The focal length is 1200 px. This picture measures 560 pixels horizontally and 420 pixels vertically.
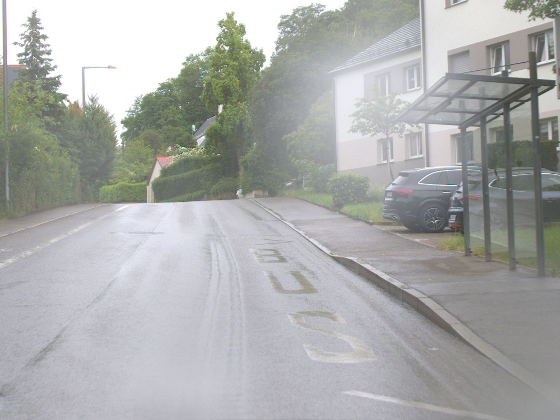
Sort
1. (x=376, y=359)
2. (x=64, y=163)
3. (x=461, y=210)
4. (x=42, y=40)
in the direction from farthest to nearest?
(x=42, y=40)
(x=64, y=163)
(x=461, y=210)
(x=376, y=359)

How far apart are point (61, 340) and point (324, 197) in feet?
129

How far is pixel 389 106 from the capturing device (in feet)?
151

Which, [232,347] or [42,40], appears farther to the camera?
[42,40]

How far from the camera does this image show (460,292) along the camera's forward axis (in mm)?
14524

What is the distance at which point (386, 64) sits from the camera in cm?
5160

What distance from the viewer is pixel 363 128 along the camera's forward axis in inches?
1841

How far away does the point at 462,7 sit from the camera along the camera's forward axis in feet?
136

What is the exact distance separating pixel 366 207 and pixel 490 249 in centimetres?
1644

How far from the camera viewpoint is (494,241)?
2140 centimetres

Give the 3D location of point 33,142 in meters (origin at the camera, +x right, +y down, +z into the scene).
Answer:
(-8.47, -2.29, 41.24)

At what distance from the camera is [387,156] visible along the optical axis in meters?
51.6

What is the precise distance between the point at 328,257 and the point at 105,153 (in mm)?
45050

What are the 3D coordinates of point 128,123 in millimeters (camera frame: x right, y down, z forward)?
(-8872, -5032, 70346)

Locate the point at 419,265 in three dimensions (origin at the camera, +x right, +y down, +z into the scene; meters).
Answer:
(2.21, 0.87, 18.93)

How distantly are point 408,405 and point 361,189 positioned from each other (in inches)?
1366

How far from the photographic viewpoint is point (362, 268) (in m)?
20.6

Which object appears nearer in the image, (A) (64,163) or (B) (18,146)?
(B) (18,146)

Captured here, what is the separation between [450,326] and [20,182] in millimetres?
30596

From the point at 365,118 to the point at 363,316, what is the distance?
3991 centimetres

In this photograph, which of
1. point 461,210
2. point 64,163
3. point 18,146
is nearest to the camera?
point 461,210

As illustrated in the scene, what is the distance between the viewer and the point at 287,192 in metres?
73.4

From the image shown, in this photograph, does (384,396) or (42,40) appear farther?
(42,40)
